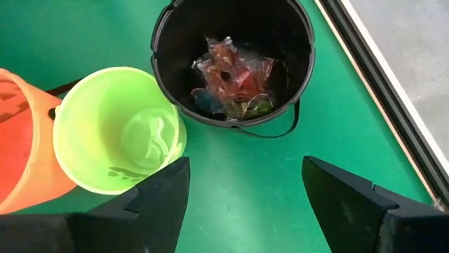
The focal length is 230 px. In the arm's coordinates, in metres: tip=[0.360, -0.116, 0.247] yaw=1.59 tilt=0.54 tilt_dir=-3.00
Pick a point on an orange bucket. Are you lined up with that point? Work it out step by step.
Orange bucket: pixel (35, 182)
Where the gripper would land: (247, 167)
Gap right in the image ≈ -0.231 m
Gap up in the image ≈ -0.017 m
Image right, in the arm's axes = (cos(yaw), sin(yaw)) = (cos(1.59), sin(1.59)) = (-0.019, 1.000)
Image up, in the arm's axes = (-sin(yaw), cos(yaw)) = (-1.000, -0.019)
Move = gap right * image right + gap up * image up = -0.231 * (-0.019, 1.000) + (-0.017) * (-1.000, -0.019) = (0.021, -0.231) m
Goal = tip + move = (0.360, -0.116) + (0.021, -0.231) = (0.381, -0.347) m
Length of the move = sqrt(0.021^2 + (-0.231)^2) = 0.232 m
Lined up (within 0.02 m)? 0.232 >= 0.02, so no
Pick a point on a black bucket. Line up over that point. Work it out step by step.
Black bucket: pixel (267, 24)
Where the gripper would land: (247, 167)
Gap right in the image ≈ 0.030 m
Gap up in the image ≈ 0.189 m
Image right, in the arm's axes = (cos(yaw), sin(yaw)) = (cos(1.59), sin(1.59)) = (-0.019, 1.000)
Image up, in the arm's axes = (-sin(yaw), cos(yaw)) = (-1.000, -0.019)
Move = gap right * image right + gap up * image up = 0.030 * (-0.019, 1.000) + 0.189 * (-1.000, -0.019) = (-0.190, 0.026) m
Goal = tip + move = (0.360, -0.116) + (-0.190, 0.026) = (0.170, -0.090) m
Length of the move = sqrt((-0.190)^2 + 0.026^2) = 0.192 m
Lined up to begin with (within 0.02 m)? 0.192 >= 0.02, so no
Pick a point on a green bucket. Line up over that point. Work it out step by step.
Green bucket: pixel (121, 133)
Where the gripper would land: (247, 167)
Gap right in the image ≈ -0.203 m
Gap up in the image ≈ 0.053 m
Image right, in the arm's axes = (cos(yaw), sin(yaw)) = (cos(1.59), sin(1.59)) = (-0.019, 1.000)
Image up, in the arm's axes = (-sin(yaw), cos(yaw)) = (-1.000, -0.019)
Move = gap right * image right + gap up * image up = -0.203 * (-0.019, 1.000) + 0.053 * (-1.000, -0.019) = (-0.049, -0.204) m
Goal = tip + move = (0.360, -0.116) + (-0.049, -0.204) = (0.311, -0.320) m
Length of the move = sqrt((-0.049)^2 + (-0.204)^2) = 0.210 m
Lined up to begin with (within 0.02 m)? 0.210 >= 0.02, so no
